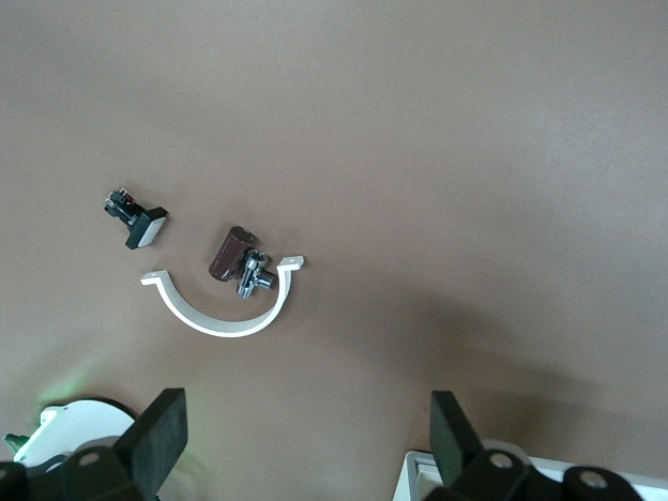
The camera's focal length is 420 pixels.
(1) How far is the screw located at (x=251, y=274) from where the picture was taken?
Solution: 48.1 centimeters
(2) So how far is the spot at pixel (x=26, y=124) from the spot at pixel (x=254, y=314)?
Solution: 33.2 centimeters
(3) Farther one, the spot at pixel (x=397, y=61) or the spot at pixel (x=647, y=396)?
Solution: The spot at pixel (x=647, y=396)
